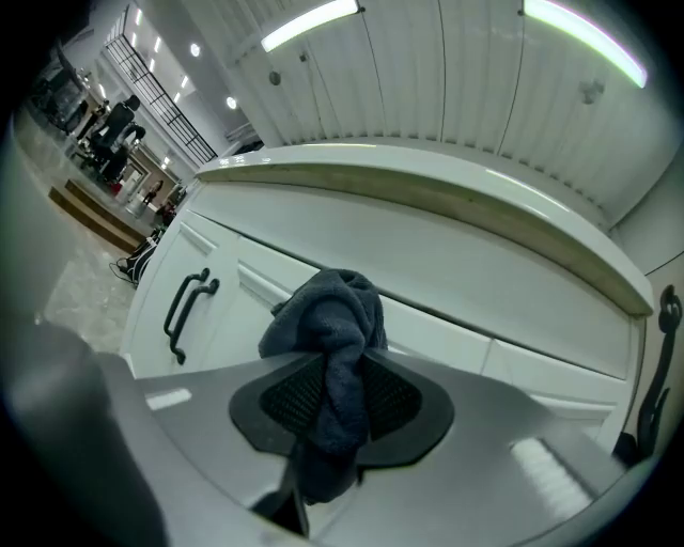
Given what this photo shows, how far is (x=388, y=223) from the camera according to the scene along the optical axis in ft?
0.455

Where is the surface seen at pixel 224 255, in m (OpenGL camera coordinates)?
(-0.154, 0.018, -0.176)

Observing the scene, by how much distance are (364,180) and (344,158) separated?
0.031 m

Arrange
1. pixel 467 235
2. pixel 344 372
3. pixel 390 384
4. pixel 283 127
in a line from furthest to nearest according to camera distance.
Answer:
1. pixel 283 127
2. pixel 467 235
3. pixel 344 372
4. pixel 390 384

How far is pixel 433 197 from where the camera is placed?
121mm

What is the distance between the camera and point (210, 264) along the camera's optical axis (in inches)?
7.03

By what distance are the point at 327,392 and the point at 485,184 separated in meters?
0.195

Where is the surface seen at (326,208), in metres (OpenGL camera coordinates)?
(-0.020, 0.065, -0.162)

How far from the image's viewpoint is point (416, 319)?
0.345ft

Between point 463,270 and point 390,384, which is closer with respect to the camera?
point 390,384

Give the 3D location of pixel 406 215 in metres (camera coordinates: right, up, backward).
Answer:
(0.056, 0.051, -0.138)

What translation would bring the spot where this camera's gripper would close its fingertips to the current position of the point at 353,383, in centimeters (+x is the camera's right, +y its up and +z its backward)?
(1.2, -1.8, 1.7)

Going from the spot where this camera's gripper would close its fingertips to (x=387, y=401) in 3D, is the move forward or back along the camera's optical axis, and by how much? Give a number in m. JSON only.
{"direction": "back", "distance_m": 0.038}

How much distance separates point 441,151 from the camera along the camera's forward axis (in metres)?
1.404

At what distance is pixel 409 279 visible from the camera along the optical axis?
0.117 metres

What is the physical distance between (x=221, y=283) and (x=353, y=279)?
0.515 feet

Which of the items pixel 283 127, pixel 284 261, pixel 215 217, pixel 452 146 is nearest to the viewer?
pixel 284 261

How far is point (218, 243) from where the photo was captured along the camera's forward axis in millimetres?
190

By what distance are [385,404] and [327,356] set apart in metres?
0.045

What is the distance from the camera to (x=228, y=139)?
3.624 meters

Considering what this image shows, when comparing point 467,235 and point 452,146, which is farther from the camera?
point 452,146

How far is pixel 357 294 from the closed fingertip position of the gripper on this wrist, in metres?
0.040

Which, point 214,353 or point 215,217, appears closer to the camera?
point 214,353

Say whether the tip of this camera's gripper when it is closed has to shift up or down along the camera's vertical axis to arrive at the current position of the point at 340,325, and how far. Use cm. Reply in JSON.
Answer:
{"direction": "up", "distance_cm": 1.8}

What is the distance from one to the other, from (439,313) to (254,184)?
0.297 meters

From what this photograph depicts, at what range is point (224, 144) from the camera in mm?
3650

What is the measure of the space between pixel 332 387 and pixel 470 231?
0.534 feet
